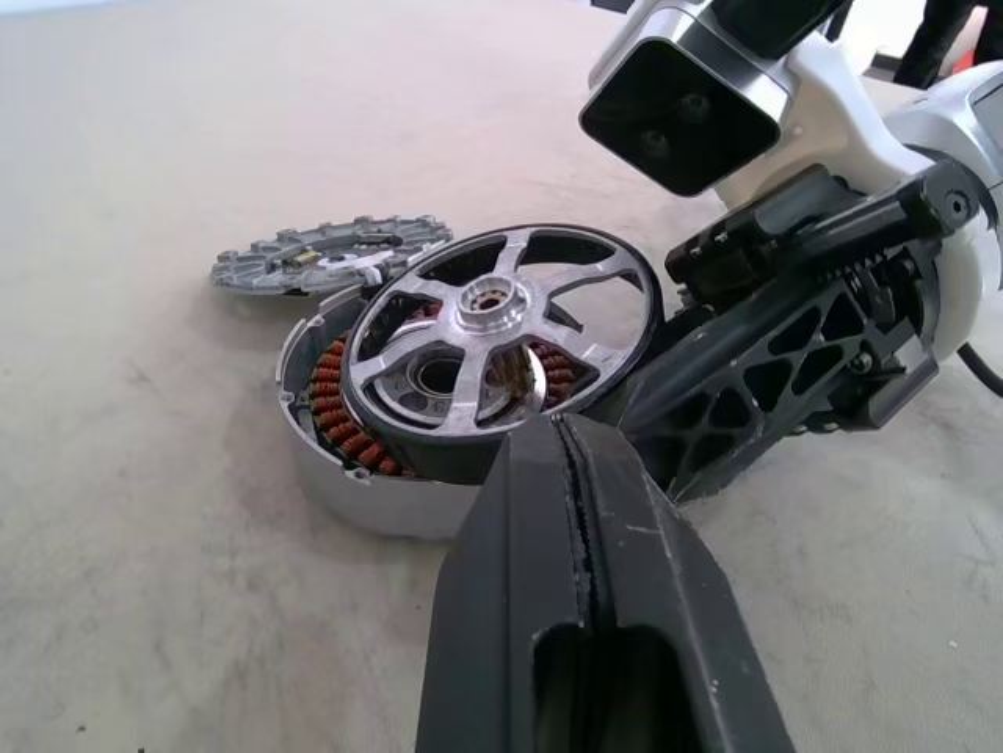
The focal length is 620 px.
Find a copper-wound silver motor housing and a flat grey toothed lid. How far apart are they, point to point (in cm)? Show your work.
Copper-wound silver motor housing: at (337, 432), depth ~ 15.3 cm
Flat grey toothed lid: at (331, 253), depth ~ 23.1 cm
Offset in the image plane ~ 6.4 cm
Depth offset = 23.1 - 15.3 = 7.8 cm
Distance = sqrt(offset in the image plane**2 + depth offset**2) = sqrt(6.4**2 + 7.8**2) = 10.1 cm
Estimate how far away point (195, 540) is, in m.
0.159
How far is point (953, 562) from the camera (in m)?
0.175
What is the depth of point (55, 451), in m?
0.180
